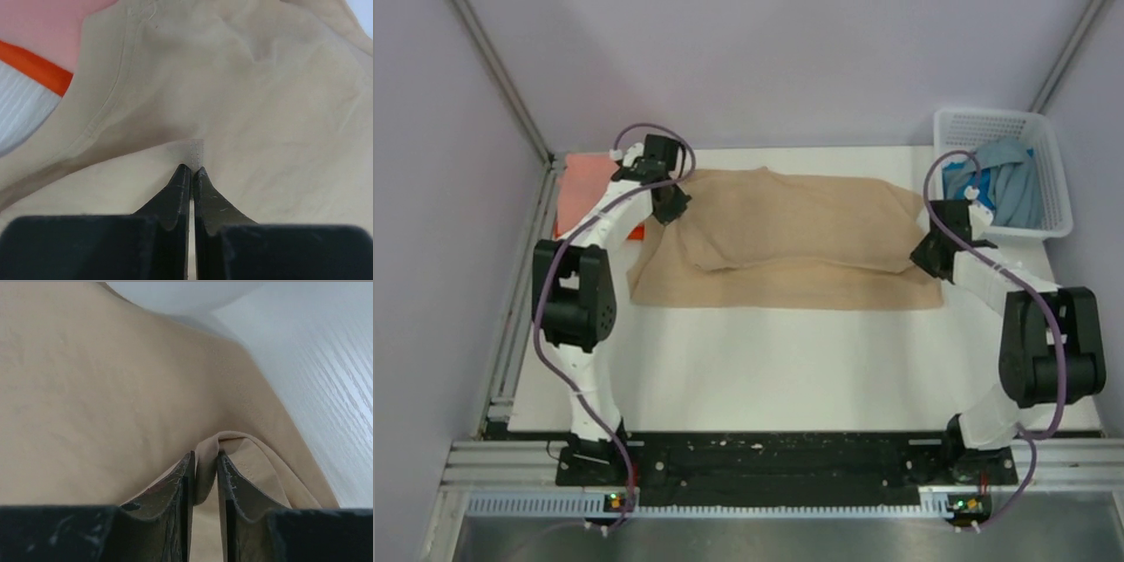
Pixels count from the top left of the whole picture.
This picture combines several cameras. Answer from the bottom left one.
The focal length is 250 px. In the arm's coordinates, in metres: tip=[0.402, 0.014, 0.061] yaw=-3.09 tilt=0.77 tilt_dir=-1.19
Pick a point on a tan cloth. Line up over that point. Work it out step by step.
Tan cloth: at (83, 387)
Going straight down, the gripper lands at: (222, 444)
Error right in the image ≈ -0.124 m
Error up in the image ≈ 0.040 m
Image right, in the arm's axes = (cos(yaw), sin(yaw)) = (cos(-3.09), sin(-3.09)) = (-0.999, -0.052)
Image up, in the arm's axes = (-sin(yaw), cos(yaw)) = (0.052, -0.999)
Move = error right × image right + error up × image up = -0.124 × (-0.999, -0.052) + 0.040 × (0.052, -0.999) = (0.126, -0.034) m
New position = tip + move = (0.402, 0.014) + (0.126, -0.034) = (0.528, -0.020) m
Length of the move = √(0.126² + (-0.034)²) = 0.131 m
Lined up before the move (within 0.02 m)? 0.131 ≥ 0.02, so no
